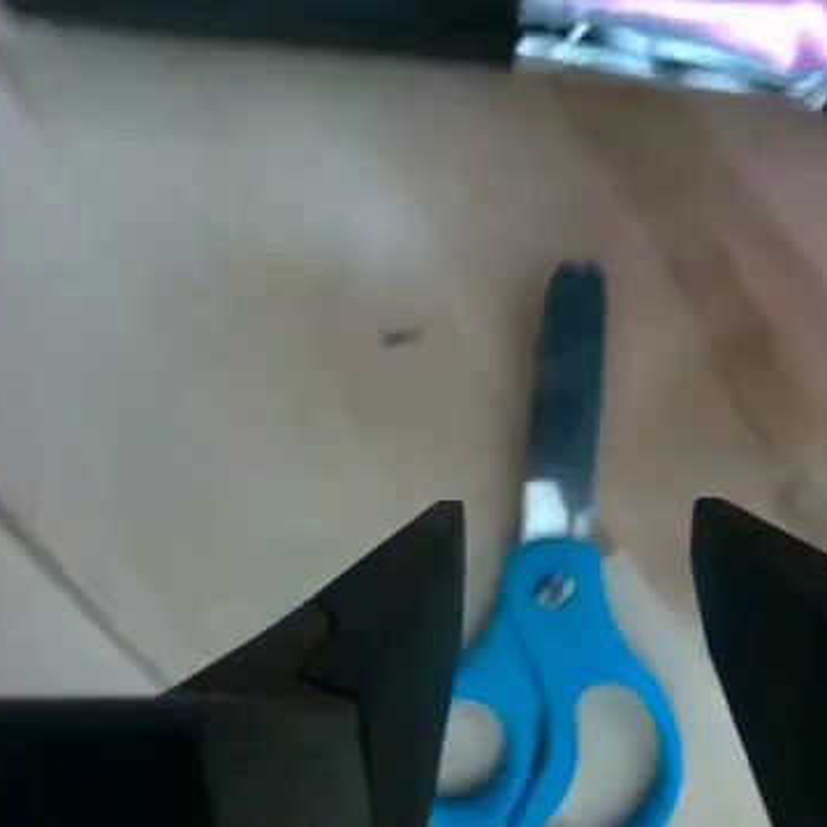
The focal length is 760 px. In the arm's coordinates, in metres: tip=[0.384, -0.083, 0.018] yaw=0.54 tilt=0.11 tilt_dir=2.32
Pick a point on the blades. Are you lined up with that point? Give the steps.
Blades: pixel (573, 369)
Spot straight below the gripper: (585, 485)
Error right in the image ≈ -0.003 m
Error up in the image ≈ 0.020 m
Image right, in the arm's axes = (cos(yaw), sin(yaw)) = (cos(0.54), sin(0.54)) = (0.858, 0.514)
Image up, in the arm's axes = (-sin(yaw), cos(yaw)) = (-0.514, 0.858)
Move = error right × image right + error up × image up = -0.003 × (0.858, 0.514) + 0.020 × (-0.514, 0.858) = (-0.013, 0.016) m
New position = tip + move = (0.384, -0.083) + (-0.013, 0.016) = (0.371, -0.067) m
Length of the move = √((-0.013)² + 0.016²) = 0.021 m
Lined up (within 0.02 m)? 0.021 ≥ 0.02, so no
